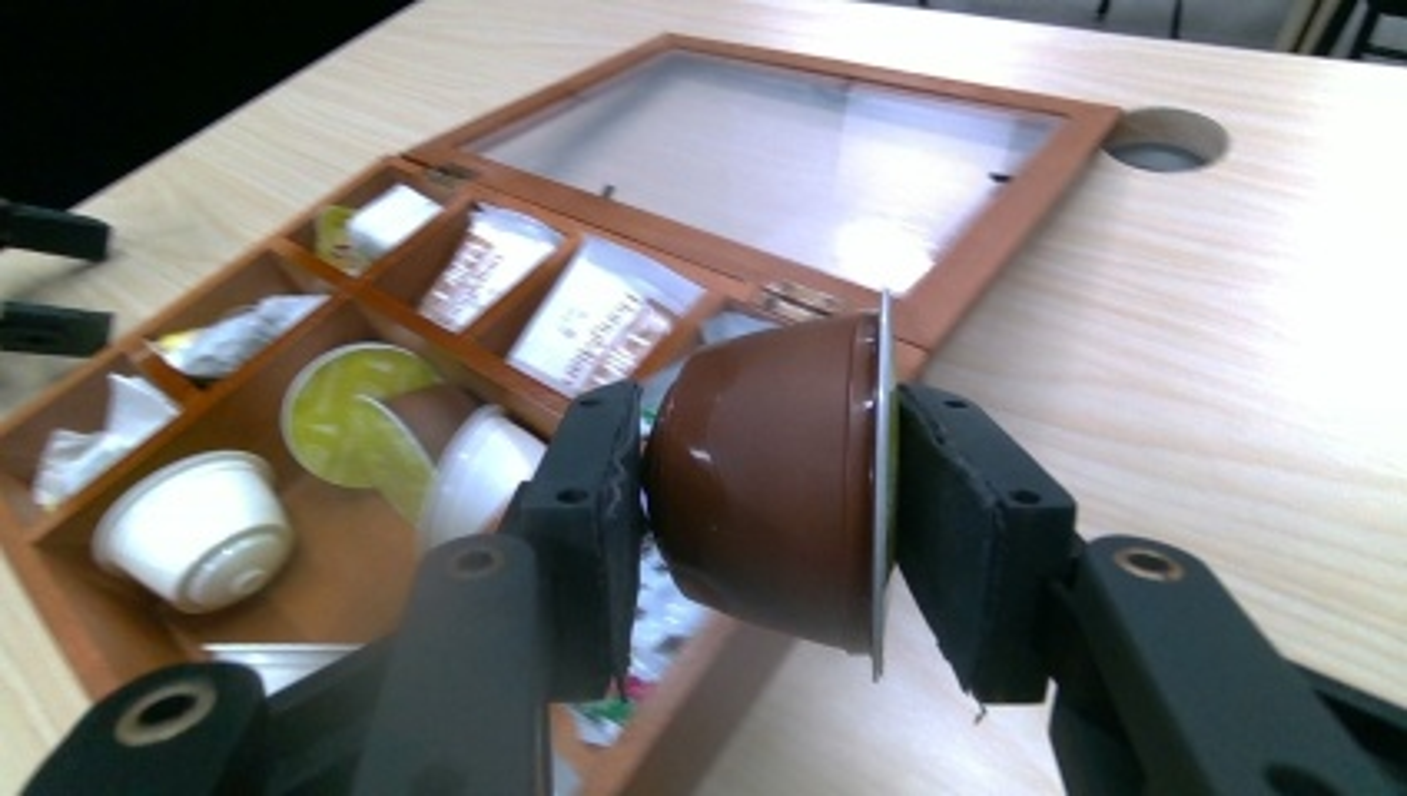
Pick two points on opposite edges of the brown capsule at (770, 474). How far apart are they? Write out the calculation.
Actual size ≈ 3.0 cm
Edge pixels: (647, 470), (873, 479)
Size in pixels = √((873 − 647)² + (479 − 470)²) = 226 px
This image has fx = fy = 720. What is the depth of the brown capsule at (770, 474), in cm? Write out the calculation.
Distance from the camera = focal length × actual size ÷ size in pixels = 720 × 3.0 ÷ 226 = 9.6 cm
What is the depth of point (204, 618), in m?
0.240
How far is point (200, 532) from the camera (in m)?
0.216
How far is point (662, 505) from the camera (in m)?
0.096
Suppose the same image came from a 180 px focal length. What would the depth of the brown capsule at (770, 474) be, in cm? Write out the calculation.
Distance from the camera = focal length × actual size ÷ size in pixels = 180 × 3.0 ÷ 226 = 2.4 cm
